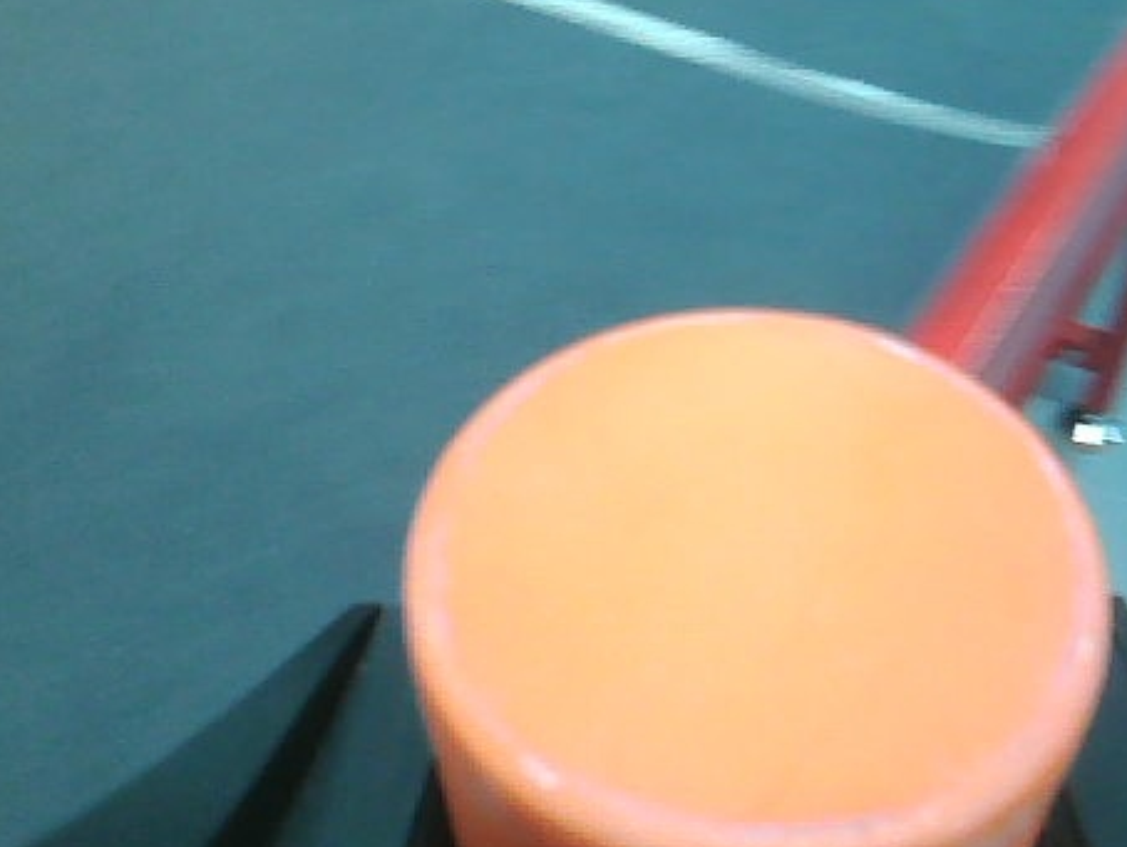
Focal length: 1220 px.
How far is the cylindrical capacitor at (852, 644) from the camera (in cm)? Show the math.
Physical span ≈ 4.6 cm
Edge pixels: (408, 644), (1108, 644)
Apparent span = 1108 - 408 = 700 px
Depth = focal length · physical span / apparent span = 1220 · 4.6 / 700 = 8.0 cm
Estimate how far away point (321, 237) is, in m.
0.595
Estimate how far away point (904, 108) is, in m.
0.690
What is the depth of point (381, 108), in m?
0.685
